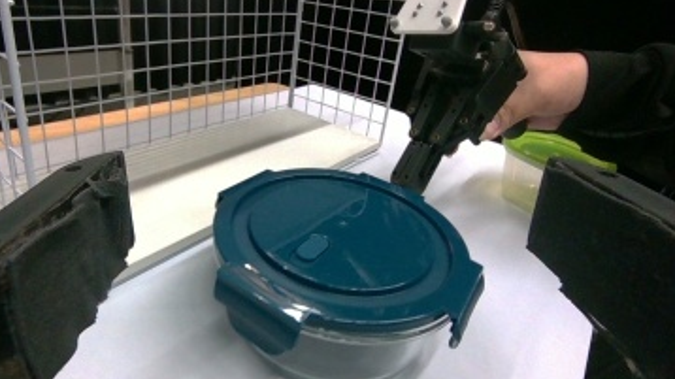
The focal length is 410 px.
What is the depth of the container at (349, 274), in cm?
21.1
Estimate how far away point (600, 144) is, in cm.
36.0
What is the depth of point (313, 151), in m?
0.470
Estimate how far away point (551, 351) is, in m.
0.262
